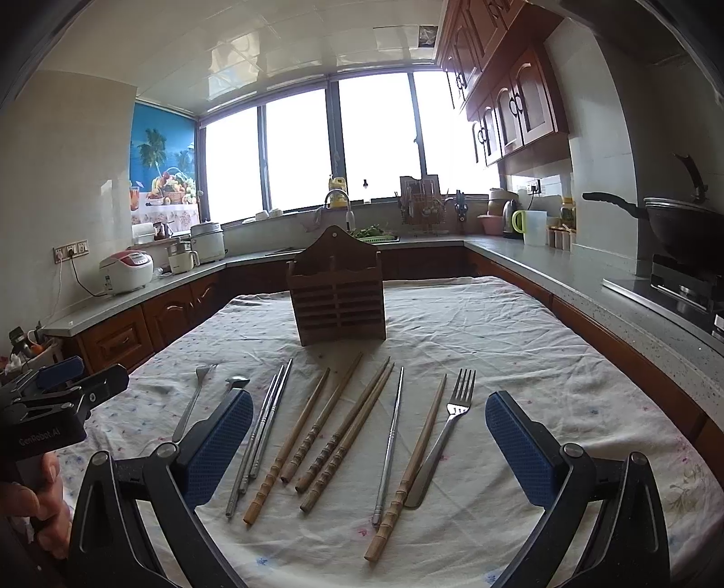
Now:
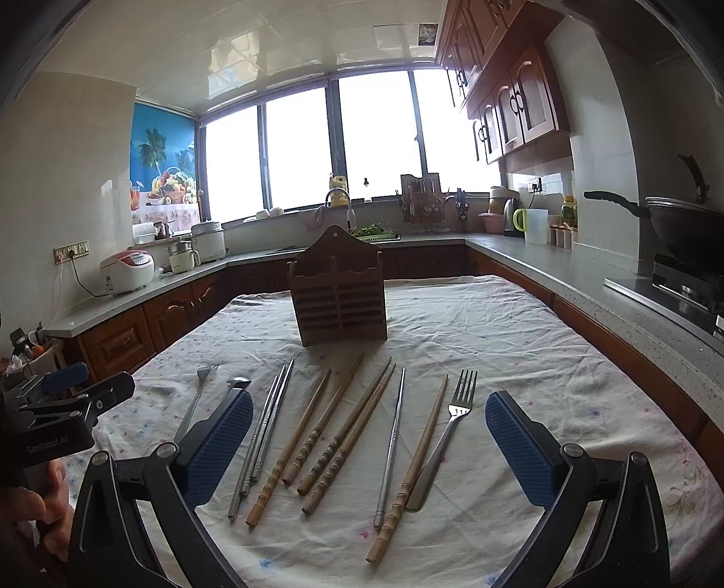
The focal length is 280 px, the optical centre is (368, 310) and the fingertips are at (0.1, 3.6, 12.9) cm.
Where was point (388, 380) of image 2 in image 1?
[387, 379]
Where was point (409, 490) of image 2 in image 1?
[407, 488]
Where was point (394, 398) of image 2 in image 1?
[392, 396]
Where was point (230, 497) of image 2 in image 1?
[228, 495]
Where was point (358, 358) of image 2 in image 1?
[357, 357]
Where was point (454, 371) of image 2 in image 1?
[452, 370]
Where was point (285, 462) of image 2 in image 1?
[284, 460]
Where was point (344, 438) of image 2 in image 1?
[342, 436]
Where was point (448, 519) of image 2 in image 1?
[447, 517]
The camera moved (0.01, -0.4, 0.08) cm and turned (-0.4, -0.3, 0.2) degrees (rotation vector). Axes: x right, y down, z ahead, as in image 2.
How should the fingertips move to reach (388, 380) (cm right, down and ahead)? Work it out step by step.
In image 1: (387, 379)
Lens distortion: small
With the camera's turn undone = (387, 379) rotated by (0.4, 0.3, -0.2) degrees = (389, 377)
Disparity in y = 377 − 380 = -3 px, too small to triangulate
Estimated depth ≈ 33.3 cm
Right of the camera ≈ 2.5 cm
Down from the camera ≈ 8.5 cm
Offset = (right, down, depth) − fingertips = (2.5, 8.5, 33.3) − (0.1, 3.6, 12.9) = (2.4, 4.9, 20.4) cm
Between the fingers? no
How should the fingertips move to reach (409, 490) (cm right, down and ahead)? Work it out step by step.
In image 1: (407, 488)
Lens distortion: too large to triangulate
Estimated depth ≈ 17.4 cm
Right of the camera ≈ 3.1 cm
Down from the camera ≈ 13.4 cm
Offset = (right, down, depth) − fingertips = (3.1, 13.4, 17.4) − (0.1, 3.6, 12.9) = (3.0, 9.8, 4.5) cm
Between the fingers? no
